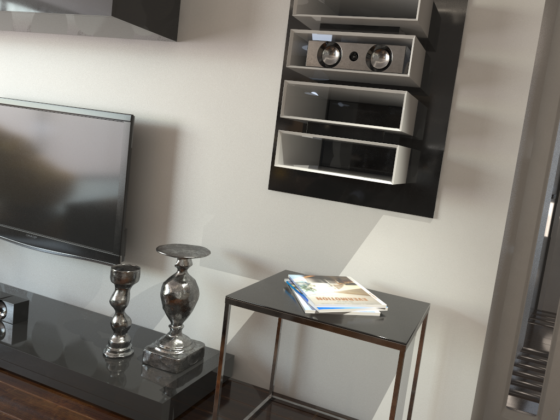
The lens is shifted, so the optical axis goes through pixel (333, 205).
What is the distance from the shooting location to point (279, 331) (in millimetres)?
1994

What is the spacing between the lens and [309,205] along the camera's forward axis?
199 centimetres

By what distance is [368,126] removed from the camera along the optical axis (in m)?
1.66

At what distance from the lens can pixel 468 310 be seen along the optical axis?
5.89 feet

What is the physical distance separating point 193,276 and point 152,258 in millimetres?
239

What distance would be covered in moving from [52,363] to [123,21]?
136 centimetres

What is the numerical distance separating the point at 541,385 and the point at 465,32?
145 centimetres

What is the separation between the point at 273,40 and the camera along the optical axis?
1997 mm

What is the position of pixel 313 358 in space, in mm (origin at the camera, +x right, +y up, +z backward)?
(-82, -645, -2025)

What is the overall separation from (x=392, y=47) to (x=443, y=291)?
91 centimetres

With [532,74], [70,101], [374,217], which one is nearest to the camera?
[532,74]

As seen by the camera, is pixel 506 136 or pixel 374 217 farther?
pixel 374 217

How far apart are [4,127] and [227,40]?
124cm

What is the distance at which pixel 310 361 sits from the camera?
2.03m

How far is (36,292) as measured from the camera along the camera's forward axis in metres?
2.56

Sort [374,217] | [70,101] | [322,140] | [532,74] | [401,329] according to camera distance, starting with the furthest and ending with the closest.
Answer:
[70,101] → [322,140] → [374,217] → [532,74] → [401,329]

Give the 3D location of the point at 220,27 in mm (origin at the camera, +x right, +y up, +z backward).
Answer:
(-486, 767, -2078)

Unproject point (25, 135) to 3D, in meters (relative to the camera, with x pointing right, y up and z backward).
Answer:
(-1.49, 0.34, -2.33)

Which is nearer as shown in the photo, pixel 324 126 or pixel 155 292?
pixel 324 126

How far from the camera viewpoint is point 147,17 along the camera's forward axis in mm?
1966

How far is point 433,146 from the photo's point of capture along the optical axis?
179 cm

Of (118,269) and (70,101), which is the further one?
(70,101)

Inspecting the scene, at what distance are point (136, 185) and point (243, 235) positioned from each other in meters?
0.61
